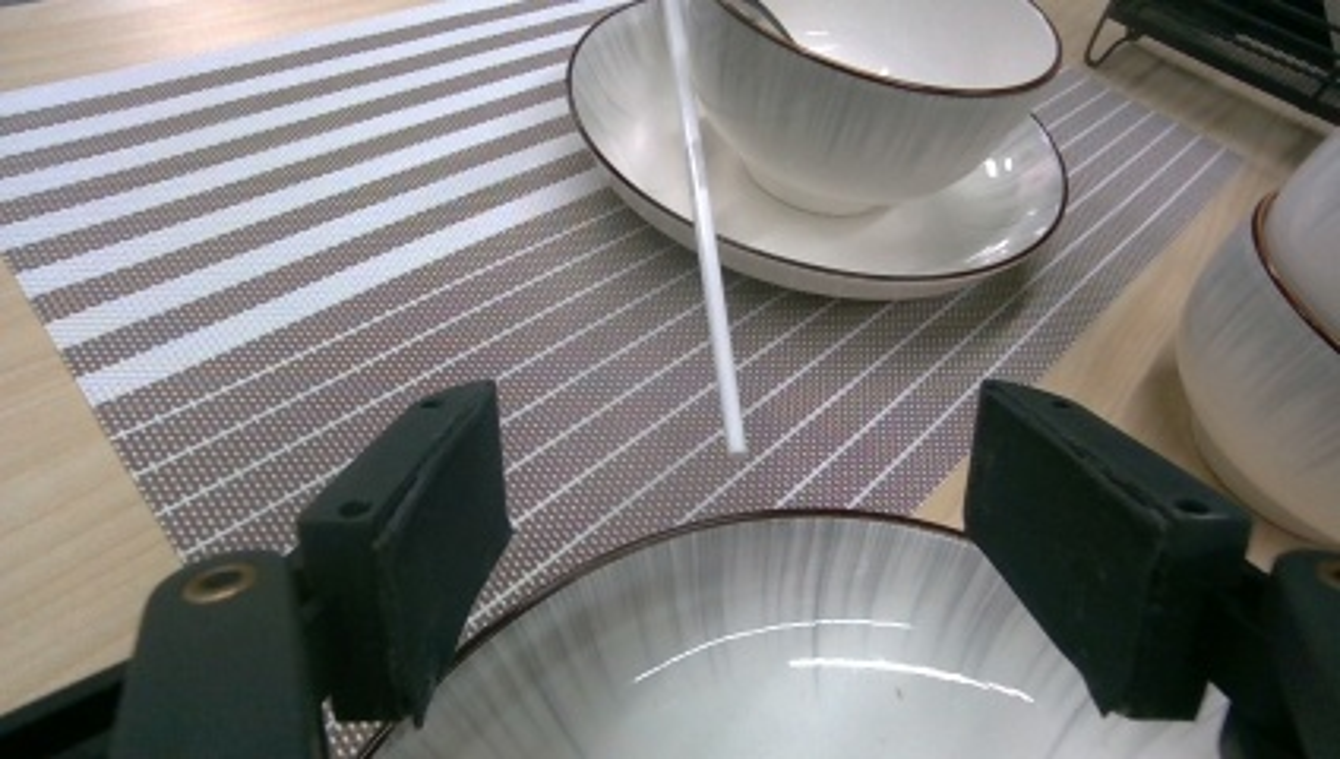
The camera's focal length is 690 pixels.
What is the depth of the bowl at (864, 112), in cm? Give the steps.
Real size ≈ 9.4 cm
Opposite edges: (703, 107), (1028, 107)
Size in the image = 1028 − 703 = 325 px
Depth = focal length × real size ÷ size in the image = 690 × 9.4 ÷ 325 = 20.0 cm
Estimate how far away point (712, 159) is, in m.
0.255
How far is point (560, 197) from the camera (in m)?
0.242
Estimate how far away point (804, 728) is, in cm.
13.4
